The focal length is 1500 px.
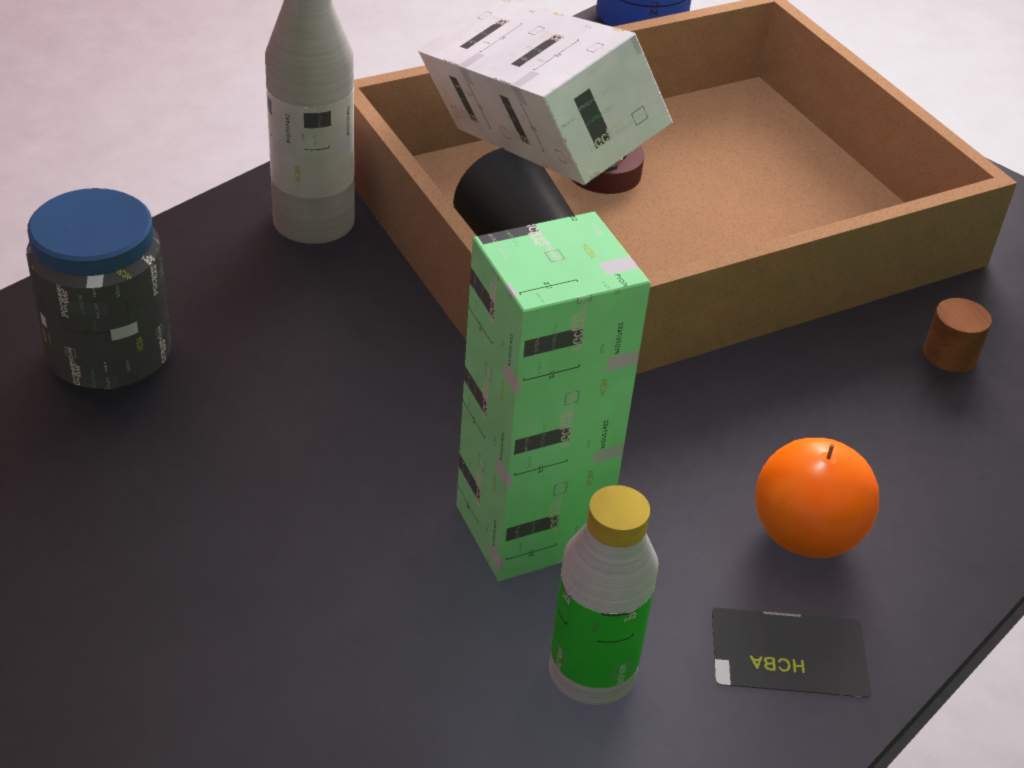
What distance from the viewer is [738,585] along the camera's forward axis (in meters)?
0.878

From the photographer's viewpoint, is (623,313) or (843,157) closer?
(623,313)

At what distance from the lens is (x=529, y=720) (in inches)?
31.46

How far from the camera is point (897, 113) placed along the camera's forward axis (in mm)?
1156

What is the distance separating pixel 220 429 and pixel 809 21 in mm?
612

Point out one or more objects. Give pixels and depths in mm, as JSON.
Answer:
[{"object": "cylinder", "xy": [957, 334], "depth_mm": 1013}]

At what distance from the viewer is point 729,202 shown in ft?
3.811

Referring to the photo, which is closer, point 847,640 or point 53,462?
point 847,640

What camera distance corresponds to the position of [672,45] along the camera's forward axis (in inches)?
48.61

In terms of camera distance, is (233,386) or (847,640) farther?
(233,386)

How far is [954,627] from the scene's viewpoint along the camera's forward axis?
86.6 cm

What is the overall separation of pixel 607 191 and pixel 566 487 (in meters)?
0.384

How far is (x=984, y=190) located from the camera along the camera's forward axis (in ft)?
3.504

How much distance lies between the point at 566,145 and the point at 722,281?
13.9 centimetres

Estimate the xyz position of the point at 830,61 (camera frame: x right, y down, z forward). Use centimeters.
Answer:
(25.7, -26.0, 121.2)

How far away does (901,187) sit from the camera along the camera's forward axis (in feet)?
3.857

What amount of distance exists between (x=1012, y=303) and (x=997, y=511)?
0.219 m

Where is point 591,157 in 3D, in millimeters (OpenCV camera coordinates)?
(51, -145, 964)
